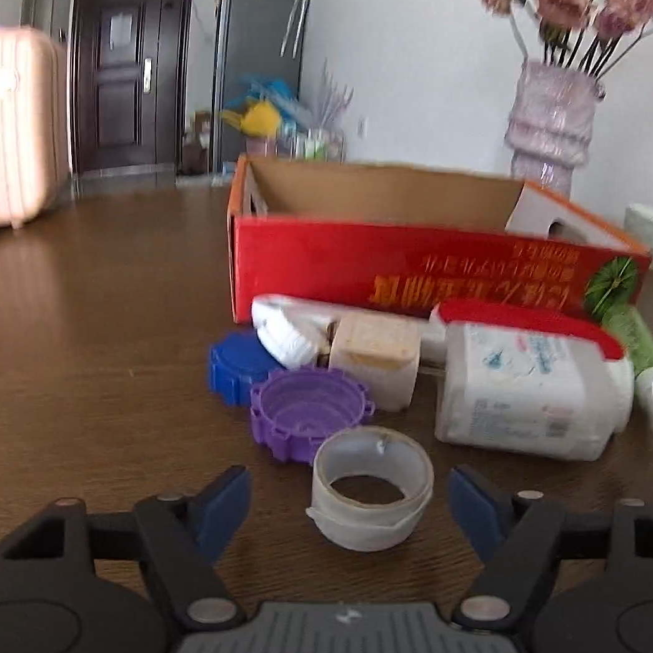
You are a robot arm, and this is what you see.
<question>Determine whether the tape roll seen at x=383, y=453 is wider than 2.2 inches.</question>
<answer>no</answer>
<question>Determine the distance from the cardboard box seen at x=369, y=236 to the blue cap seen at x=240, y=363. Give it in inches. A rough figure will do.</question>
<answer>Looks like 4 inches.</answer>
